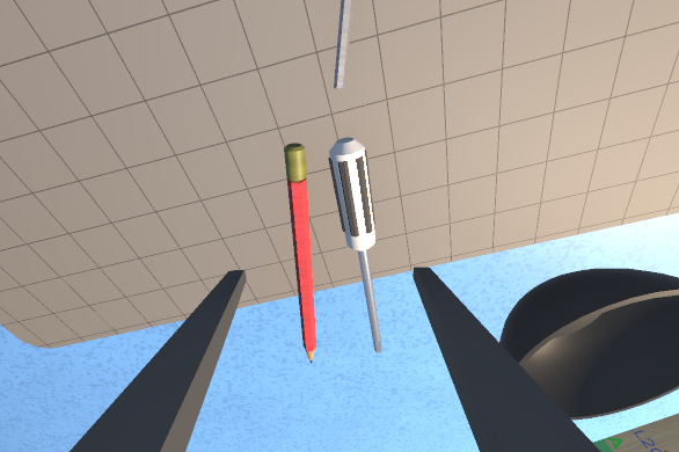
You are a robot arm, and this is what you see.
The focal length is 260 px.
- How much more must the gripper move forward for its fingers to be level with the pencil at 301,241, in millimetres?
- 8 mm.
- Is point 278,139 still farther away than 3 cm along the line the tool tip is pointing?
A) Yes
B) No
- B
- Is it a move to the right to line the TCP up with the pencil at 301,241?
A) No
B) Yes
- A
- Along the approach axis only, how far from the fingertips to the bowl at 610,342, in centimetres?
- 1.0 cm.
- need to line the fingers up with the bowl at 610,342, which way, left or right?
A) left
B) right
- B
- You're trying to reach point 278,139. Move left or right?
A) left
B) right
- A
